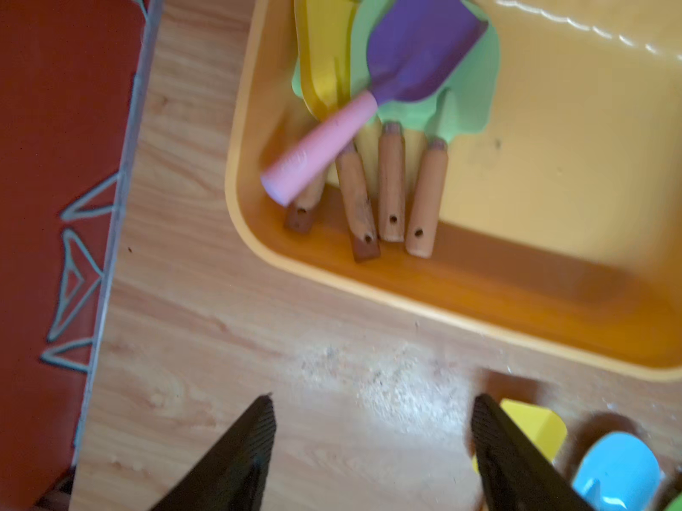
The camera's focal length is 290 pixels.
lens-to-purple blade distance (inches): 8.6
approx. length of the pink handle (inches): 4.1
